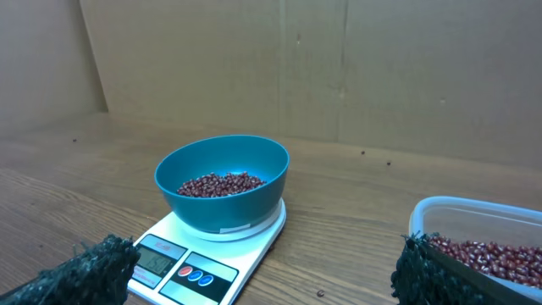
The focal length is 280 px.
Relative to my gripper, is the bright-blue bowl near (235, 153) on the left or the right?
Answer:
left
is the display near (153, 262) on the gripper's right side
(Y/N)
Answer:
N
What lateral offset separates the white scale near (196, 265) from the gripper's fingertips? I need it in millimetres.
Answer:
81 left
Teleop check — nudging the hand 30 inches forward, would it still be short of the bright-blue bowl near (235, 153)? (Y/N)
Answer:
N
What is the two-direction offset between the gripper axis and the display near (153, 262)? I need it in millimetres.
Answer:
135 left, then 178 down
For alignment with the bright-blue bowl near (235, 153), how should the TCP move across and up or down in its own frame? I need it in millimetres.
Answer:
53 left, then 111 down
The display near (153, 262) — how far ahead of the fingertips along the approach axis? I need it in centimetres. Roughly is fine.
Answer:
16
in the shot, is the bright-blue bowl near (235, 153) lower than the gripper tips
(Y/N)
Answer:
N
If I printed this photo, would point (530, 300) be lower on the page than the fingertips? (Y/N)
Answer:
Y
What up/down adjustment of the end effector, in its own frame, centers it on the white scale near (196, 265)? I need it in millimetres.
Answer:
172 down
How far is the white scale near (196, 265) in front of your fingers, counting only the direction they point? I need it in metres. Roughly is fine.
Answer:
0.15
